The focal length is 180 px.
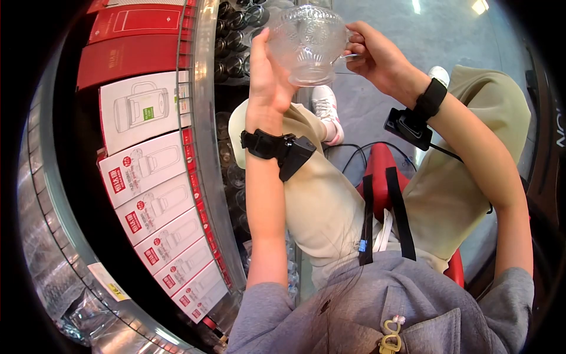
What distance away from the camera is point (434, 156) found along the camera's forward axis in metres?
0.261

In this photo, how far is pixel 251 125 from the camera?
0.215 metres

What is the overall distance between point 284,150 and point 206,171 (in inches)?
7.73

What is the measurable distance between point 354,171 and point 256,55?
67.9 cm

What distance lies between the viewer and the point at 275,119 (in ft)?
0.733

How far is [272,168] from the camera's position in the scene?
9.93 inches

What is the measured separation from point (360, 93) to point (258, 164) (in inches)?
24.20

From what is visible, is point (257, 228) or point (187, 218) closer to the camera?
point (257, 228)

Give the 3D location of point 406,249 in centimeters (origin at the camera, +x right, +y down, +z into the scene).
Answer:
(22.9, 12.2, 31.0)

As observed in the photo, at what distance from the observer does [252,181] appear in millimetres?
261

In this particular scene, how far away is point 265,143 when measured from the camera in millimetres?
224

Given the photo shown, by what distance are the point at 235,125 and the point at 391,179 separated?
39.0 centimetres

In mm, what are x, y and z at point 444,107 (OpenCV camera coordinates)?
(167, -93, 136)

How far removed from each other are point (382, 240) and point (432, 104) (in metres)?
0.284

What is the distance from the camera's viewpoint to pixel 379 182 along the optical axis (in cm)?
45.4

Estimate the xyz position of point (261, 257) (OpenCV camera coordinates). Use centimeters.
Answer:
(-5.6, 11.0, 27.9)

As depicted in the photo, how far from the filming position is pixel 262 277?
25.1 cm

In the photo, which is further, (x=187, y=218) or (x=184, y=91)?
(x=187, y=218)

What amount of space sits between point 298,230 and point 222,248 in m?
0.233

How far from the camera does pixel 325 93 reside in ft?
2.088
